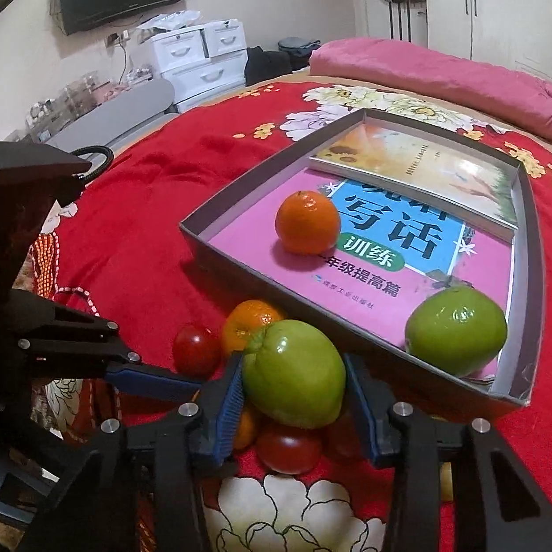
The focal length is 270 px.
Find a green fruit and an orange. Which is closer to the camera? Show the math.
Green fruit: pixel (293, 374), depth ≈ 9.0 cm
Orange: pixel (308, 222), depth ≈ 15.5 cm
Comparison: 9.0 < 15.5
Closer: green fruit
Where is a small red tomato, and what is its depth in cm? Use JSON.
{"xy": [286, 449], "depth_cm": 10.3}
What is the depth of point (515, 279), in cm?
15.1
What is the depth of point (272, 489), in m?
0.103
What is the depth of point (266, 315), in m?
0.132
